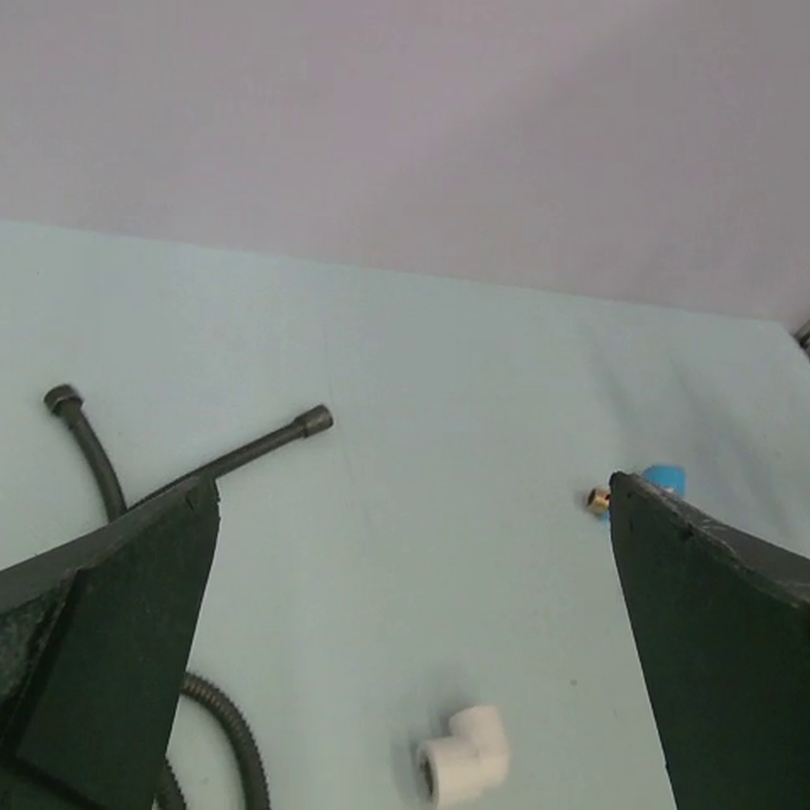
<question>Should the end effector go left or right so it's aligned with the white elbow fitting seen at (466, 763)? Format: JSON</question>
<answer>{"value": "right"}</answer>
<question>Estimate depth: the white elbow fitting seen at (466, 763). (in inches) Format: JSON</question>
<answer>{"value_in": 15.1}</answer>
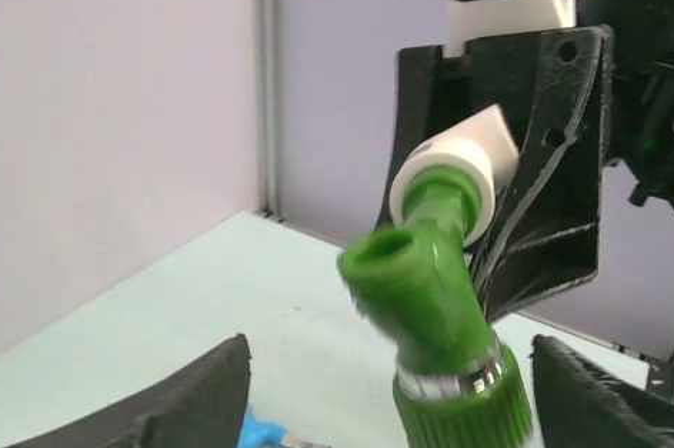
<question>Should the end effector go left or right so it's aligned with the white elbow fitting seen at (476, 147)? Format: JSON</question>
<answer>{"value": "right"}</answer>
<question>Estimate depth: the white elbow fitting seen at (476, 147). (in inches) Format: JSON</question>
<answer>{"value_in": 8.4}</answer>
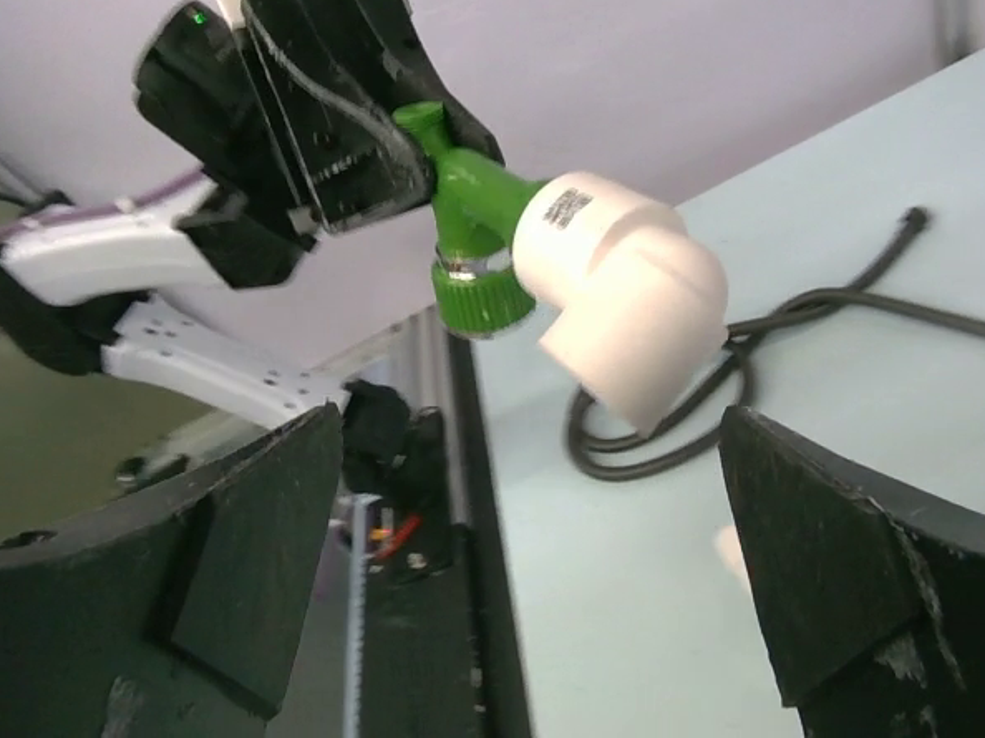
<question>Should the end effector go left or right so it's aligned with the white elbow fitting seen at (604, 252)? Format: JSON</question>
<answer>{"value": "right"}</answer>
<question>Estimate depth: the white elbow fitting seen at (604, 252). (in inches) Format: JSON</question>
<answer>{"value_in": 5.9}</answer>
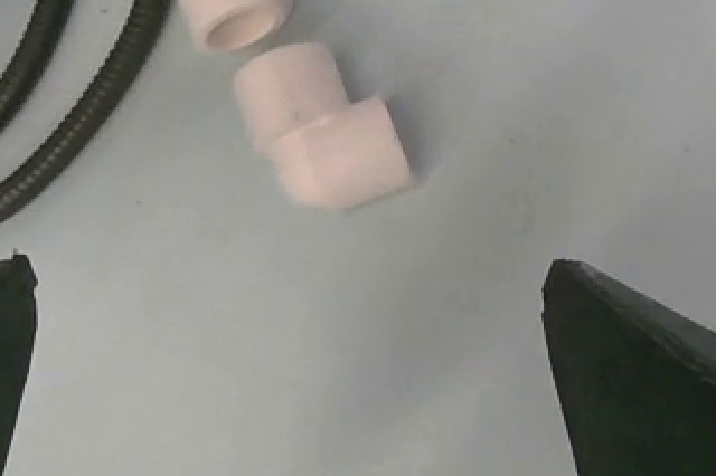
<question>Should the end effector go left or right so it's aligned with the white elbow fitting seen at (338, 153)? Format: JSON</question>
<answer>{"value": "right"}</answer>
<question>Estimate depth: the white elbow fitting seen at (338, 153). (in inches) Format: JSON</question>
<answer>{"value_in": 11.6}</answer>
